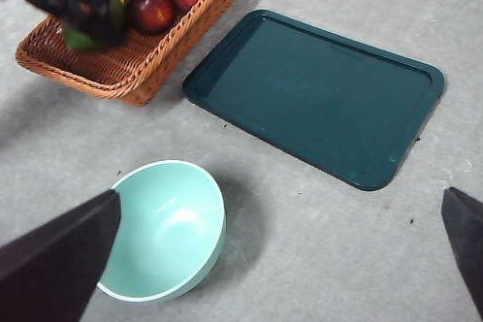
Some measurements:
I need to center on the dark teal rectangular tray at (343, 104). Shift left or right? Tell me briefly.

Confirmed: right.

How far does the TCP still need to travel forward to reach the level of the dark teal rectangular tray at (343, 104) in centimeters? Tell me briefly.

Roughly 33.0 cm.

